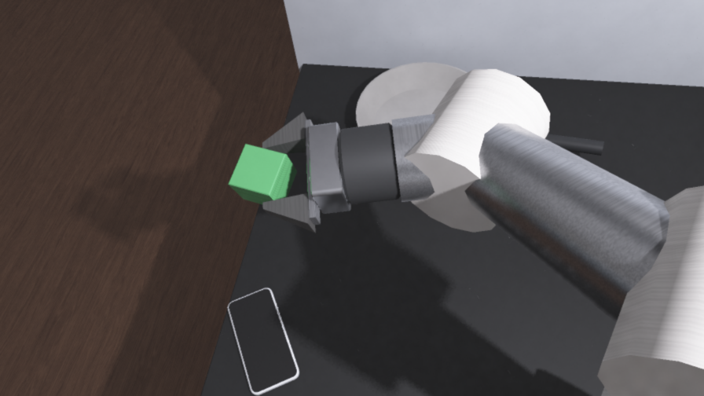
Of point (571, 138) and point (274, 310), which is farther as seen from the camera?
point (571, 138)

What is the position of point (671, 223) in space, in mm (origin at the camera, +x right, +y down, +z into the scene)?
(177, 14, 273)

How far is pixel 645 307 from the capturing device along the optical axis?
247 mm

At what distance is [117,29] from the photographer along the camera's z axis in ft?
8.15

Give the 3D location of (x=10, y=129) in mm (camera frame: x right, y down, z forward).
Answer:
(-1496, -301, 2166)

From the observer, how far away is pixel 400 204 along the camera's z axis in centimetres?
80.8

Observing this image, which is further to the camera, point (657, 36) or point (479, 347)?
point (657, 36)

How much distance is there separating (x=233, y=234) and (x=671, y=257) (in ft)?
5.41

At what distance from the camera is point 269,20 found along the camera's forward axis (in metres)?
2.43

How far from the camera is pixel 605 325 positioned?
0.68m

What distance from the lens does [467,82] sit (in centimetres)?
44.2

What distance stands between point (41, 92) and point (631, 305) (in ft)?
8.60

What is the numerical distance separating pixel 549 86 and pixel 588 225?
2.292 feet

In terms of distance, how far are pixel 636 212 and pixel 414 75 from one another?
26.87 inches

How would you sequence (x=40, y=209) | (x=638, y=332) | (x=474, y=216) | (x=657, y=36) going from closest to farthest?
(x=638, y=332)
(x=474, y=216)
(x=657, y=36)
(x=40, y=209)

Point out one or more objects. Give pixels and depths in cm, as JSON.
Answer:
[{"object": "cube", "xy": [262, 174], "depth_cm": 45.2}, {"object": "phone", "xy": [262, 341], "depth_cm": 69.5}]

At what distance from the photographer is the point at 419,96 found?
92.8cm

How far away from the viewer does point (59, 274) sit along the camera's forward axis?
1.76 meters
